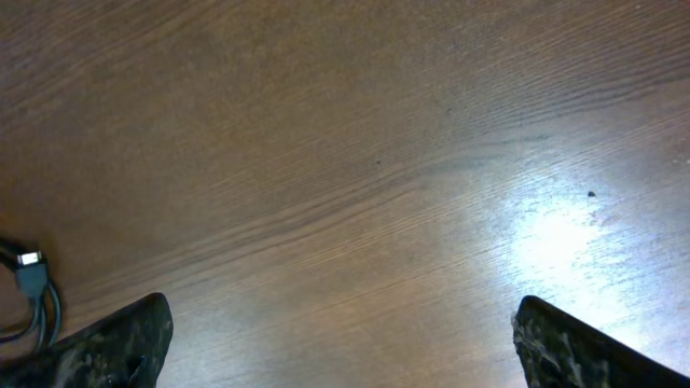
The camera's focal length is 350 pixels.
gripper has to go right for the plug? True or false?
false
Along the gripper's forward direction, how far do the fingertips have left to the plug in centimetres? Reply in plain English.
Depth-wise, along the approach, the plug lies in front of the fingers by 16.9 centimetres.
